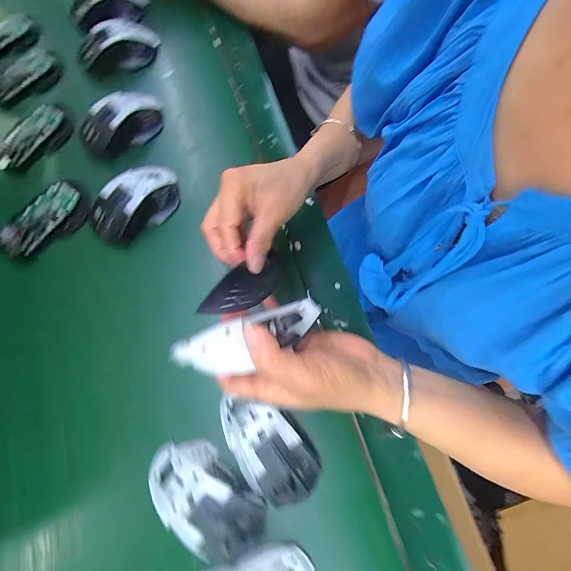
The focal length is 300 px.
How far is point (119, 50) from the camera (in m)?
0.440
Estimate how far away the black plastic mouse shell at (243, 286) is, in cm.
25.4
